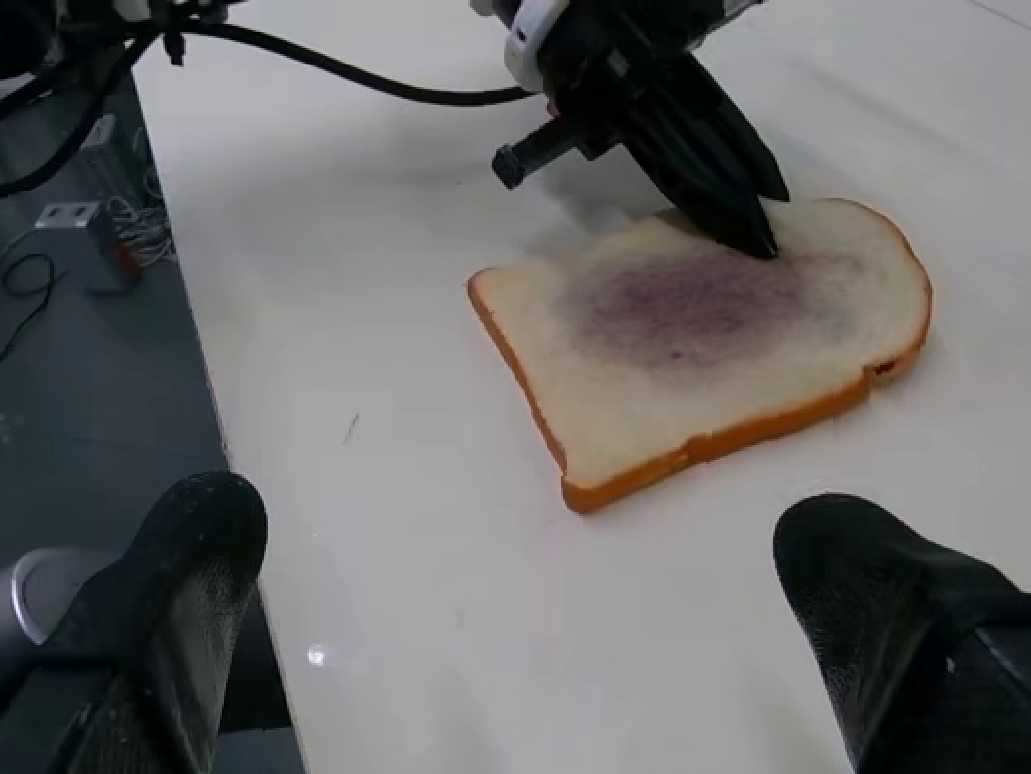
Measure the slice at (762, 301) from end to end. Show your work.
Real size ≈ 13.6 cm
Edges: (528, 394), (906, 245)
Apparent size = √((906 − 528)² + (394 − 245)²) = 406 px
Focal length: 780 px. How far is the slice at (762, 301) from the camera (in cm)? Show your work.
Depth = focal length × real size ÷ apparent size = 780 × 13.6 ÷ 406 = 26.1 cm
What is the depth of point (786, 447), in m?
0.239
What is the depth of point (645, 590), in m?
0.220
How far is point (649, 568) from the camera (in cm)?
22.3
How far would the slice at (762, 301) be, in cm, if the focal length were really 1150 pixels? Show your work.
Depth = focal length × real size ÷ apparent size = 1150 × 13.6 ÷ 406 = 38.5 cm
